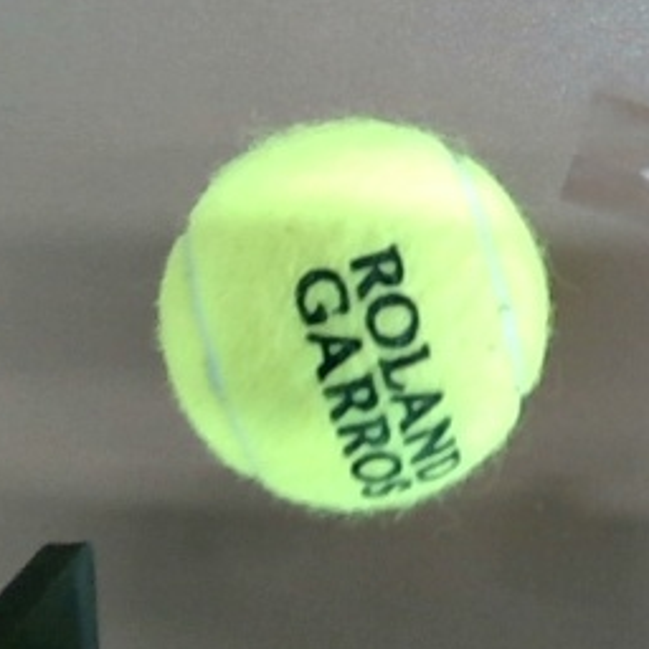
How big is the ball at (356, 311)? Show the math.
Actual size ≈ 6.3 cm
Edges: (267, 490), (442, 141)
Size in the image = √((442 − 267)² + (490 − 141)²) = 390 px
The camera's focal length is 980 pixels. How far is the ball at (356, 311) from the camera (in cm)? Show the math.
Distance from the camera = focal length × actual size ÷ size in the image = 980 × 6.3 ÷ 390 = 15.8 cm
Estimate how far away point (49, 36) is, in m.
0.209
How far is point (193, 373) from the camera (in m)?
0.156
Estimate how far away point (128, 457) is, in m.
0.215
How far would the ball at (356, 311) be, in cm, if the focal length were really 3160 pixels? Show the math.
Distance from the camera = focal length × actual size ÷ size in the image = 3160 × 6.3 ÷ 390 = 51.0 cm
